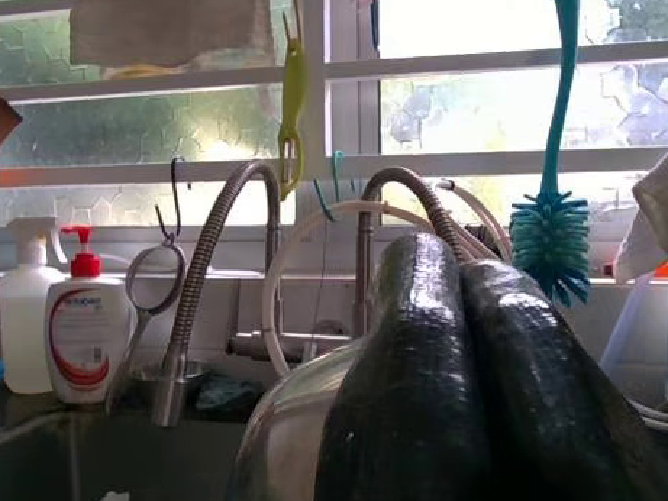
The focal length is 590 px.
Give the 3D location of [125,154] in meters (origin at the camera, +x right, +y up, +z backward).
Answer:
(-0.277, 0.129, -0.788)

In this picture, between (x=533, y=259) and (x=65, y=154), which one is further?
(x=65, y=154)

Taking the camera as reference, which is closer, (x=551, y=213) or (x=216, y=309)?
(x=551, y=213)

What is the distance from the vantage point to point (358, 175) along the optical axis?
60.7 centimetres

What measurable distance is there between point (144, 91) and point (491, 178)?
1.364 feet

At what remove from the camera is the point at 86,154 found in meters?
0.805

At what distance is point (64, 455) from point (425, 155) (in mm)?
494

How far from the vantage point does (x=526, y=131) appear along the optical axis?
643 mm

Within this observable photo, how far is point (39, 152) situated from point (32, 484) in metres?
0.455

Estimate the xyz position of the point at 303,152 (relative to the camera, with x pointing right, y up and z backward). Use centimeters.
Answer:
(-3.1, 10.5, -62.1)

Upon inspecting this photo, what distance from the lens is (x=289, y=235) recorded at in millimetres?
577

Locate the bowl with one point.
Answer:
(274,495)

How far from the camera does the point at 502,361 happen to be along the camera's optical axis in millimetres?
63

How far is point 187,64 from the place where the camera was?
670mm

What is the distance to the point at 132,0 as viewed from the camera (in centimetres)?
68.1

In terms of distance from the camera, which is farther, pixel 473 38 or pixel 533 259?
pixel 473 38

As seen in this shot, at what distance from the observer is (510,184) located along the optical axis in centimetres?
60.3

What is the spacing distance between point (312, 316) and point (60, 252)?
29.6cm
